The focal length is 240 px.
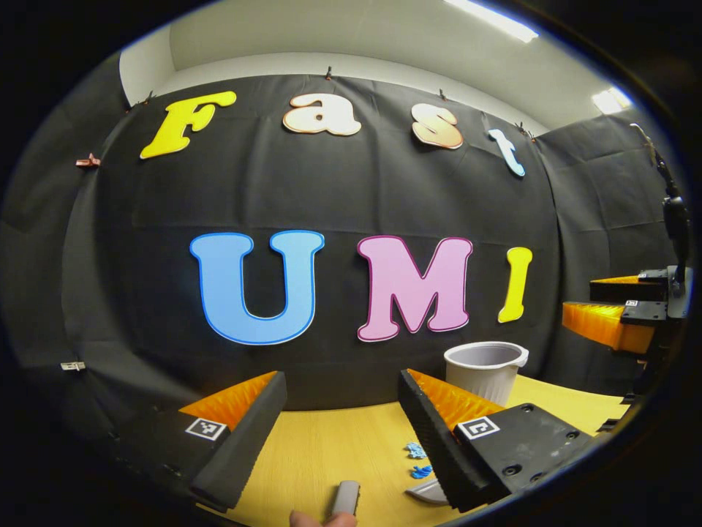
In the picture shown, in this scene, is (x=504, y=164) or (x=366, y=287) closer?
(x=366, y=287)

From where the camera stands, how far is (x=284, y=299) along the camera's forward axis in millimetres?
547

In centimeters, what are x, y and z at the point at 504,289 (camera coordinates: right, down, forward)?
(53.0, 9.8, 67.4)

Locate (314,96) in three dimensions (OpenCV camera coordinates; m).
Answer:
(-0.124, -0.700, 0.649)

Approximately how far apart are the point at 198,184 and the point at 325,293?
49.0 centimetres

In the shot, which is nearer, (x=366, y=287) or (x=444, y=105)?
(x=366, y=287)

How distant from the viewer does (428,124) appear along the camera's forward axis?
29.35 inches

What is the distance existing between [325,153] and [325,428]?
2.999 feet

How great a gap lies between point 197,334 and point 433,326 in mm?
660

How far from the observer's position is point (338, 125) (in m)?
0.636

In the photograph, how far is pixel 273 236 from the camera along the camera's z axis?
0.545 m

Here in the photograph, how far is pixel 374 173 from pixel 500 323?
0.696 metres

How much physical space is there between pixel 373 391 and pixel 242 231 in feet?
2.090

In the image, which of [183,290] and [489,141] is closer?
[183,290]

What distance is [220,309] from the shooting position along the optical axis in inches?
20.26

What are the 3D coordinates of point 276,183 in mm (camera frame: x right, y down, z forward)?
(-193, -240, 559)

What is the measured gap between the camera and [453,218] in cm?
65.3

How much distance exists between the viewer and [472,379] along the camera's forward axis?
44.0 cm

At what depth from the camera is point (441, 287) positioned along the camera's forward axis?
0.620m

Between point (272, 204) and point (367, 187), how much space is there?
0.257m

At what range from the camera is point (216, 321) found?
0.512 metres
